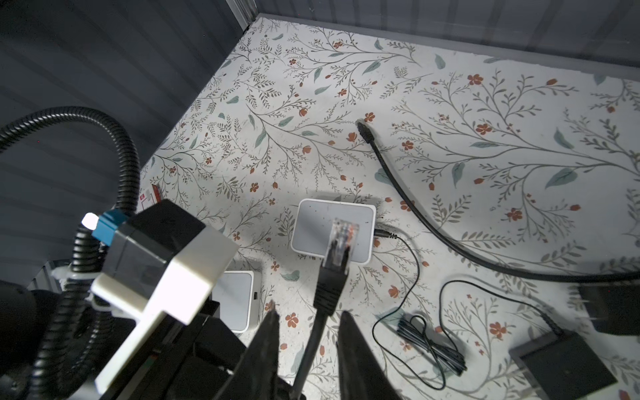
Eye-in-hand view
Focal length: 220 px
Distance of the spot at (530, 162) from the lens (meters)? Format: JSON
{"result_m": 0.256}
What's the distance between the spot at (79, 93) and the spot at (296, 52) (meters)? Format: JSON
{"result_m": 0.422}
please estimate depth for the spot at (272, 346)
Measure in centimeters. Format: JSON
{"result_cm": 7.2}
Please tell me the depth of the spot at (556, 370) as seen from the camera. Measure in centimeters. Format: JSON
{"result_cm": 18.1}
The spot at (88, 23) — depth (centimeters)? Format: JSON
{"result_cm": 40.1}
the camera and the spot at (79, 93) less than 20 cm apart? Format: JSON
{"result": false}
